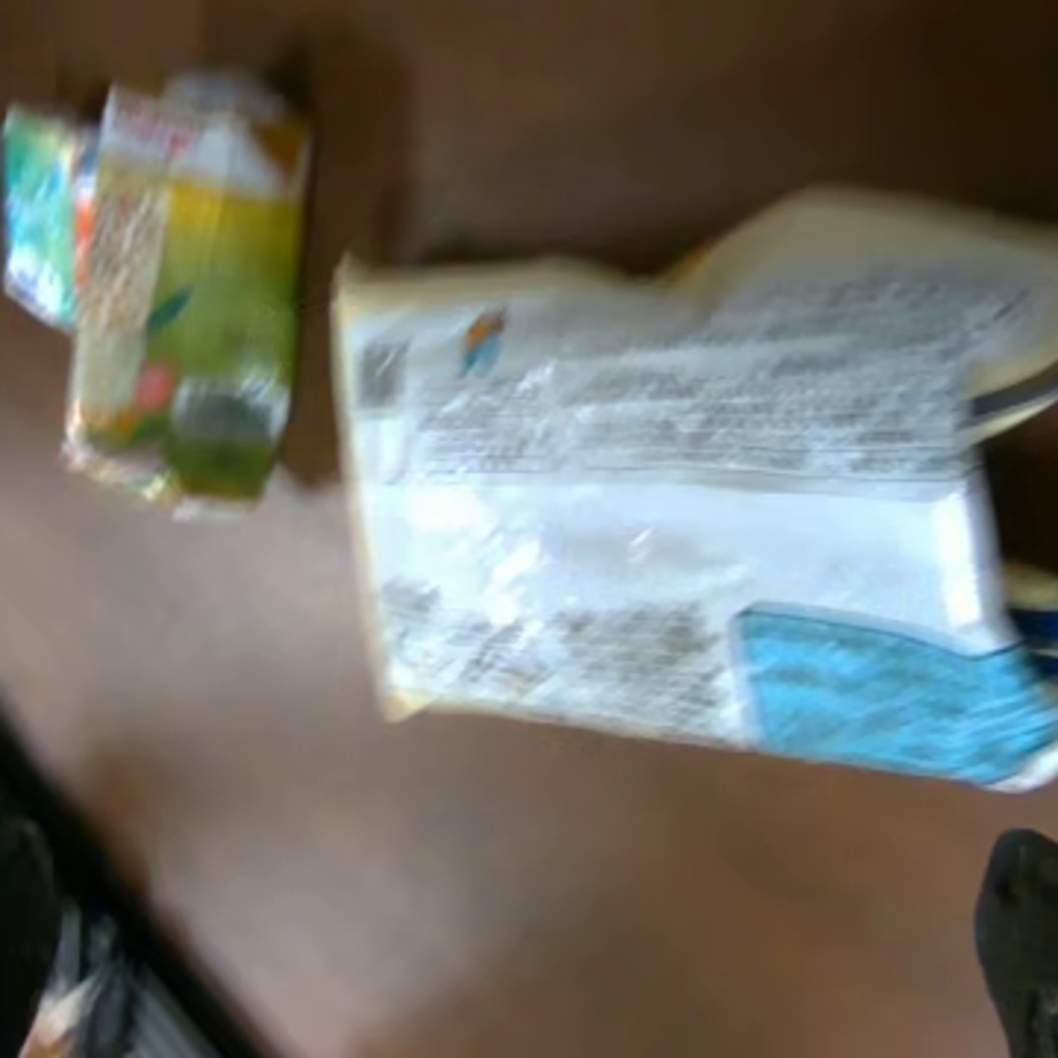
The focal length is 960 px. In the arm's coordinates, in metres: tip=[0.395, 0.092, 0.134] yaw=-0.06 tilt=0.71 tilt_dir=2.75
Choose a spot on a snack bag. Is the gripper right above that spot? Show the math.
Snack bag: pixel (192, 248)
Going straight down, the gripper lands at: (856, 639)
Offset right in the picture: about -0.212 m
Offset up in the picture: about 0.074 m
Picture right, in the arm's axes = (cos(yaw), sin(yaw)) = (cos(-0.06), sin(-0.06)) = (0.998, -0.060)
Picture up, in the arm's axes = (-sin(yaw), cos(yaw)) = (0.060, 0.998)
Move = offset right * picture right + offset up * picture up = -0.212 * (0.998, -0.060) + 0.074 * (0.060, 0.998) = (-0.207, 0.087) m
Target = tip + move = (0.395, 0.092) + (-0.207, 0.087) = (0.188, 0.179) m
Distance to move = sqrt((-0.207)^2 + 0.087^2) = 0.225 m
Lined up (within 0.02 m)? 0.225 >= 0.02, so no
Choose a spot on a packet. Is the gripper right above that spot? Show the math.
Packet: pixel (677, 518)
Going straight down, the gripper lands at: (856, 639)
Offset right in the picture: about -0.036 m
Offset up in the picture: about 0.017 m
Picture right, in the arm's axes = (cos(yaw), sin(yaw)) = (cos(-0.06), sin(-0.06)) = (0.998, -0.060)
Picture up, in the arm's axes = (-sin(yaw), cos(yaw)) = (0.060, 0.998)
Move = offset right * picture right + offset up * picture up = -0.036 * (0.998, -0.060) + 0.017 * (0.060, 0.998) = (-0.035, 0.019) m
Target = tip + move = (0.395, 0.092) + (-0.035, 0.019) = (0.360, 0.111) m
Distance to move = sqrt((-0.035)^2 + 0.019^2) = 0.040 m
Lined up (within 0.02 m)? 0.040 >= 0.02, so no
